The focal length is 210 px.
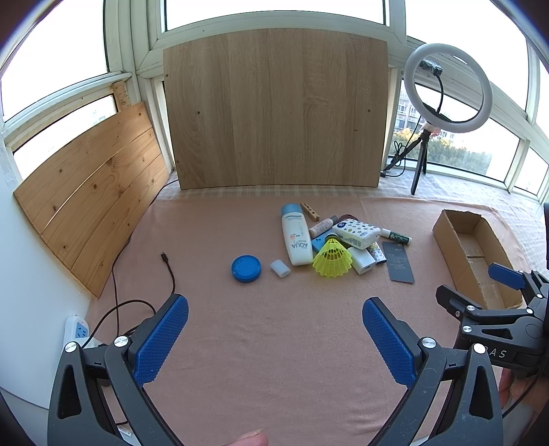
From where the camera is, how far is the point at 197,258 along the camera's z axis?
0.379 m

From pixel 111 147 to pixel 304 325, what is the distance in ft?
1.751

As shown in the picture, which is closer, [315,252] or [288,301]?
[288,301]

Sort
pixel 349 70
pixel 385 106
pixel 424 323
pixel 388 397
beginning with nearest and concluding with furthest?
1. pixel 388 397
2. pixel 424 323
3. pixel 349 70
4. pixel 385 106

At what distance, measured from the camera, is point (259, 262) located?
354 mm

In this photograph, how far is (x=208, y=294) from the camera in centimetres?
32.4

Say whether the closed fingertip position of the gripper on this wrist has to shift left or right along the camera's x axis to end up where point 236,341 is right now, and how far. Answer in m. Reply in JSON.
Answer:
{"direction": "left", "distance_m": 0.054}

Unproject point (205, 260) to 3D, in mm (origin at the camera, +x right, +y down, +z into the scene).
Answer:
(-130, 50, 374)

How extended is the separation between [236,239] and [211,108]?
32.0 cm

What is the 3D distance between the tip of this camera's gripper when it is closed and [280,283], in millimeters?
211

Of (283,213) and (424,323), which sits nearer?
(424,323)

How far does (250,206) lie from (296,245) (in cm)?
17.3

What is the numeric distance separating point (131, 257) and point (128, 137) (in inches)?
11.97

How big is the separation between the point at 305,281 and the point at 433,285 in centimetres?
25.0

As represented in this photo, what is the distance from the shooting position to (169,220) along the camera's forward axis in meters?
0.460

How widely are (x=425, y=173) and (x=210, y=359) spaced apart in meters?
0.819

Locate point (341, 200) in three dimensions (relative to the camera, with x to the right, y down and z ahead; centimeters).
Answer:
(15.9, -7.9, 48.4)

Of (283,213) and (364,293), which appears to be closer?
(364,293)

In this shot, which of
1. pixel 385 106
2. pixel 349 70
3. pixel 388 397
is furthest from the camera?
pixel 385 106

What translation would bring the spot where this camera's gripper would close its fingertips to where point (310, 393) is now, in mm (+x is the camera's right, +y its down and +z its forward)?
(46, 171, 82)

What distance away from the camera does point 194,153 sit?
0.492 metres

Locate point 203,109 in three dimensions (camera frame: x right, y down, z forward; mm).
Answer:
(-174, -299, 427)

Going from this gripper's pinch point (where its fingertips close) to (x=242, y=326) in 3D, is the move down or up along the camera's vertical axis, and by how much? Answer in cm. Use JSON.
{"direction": "down", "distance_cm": 10.2}

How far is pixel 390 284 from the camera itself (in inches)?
12.57

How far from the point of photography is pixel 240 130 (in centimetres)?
46.0

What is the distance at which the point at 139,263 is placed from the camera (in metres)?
0.369

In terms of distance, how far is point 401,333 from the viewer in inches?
2.77
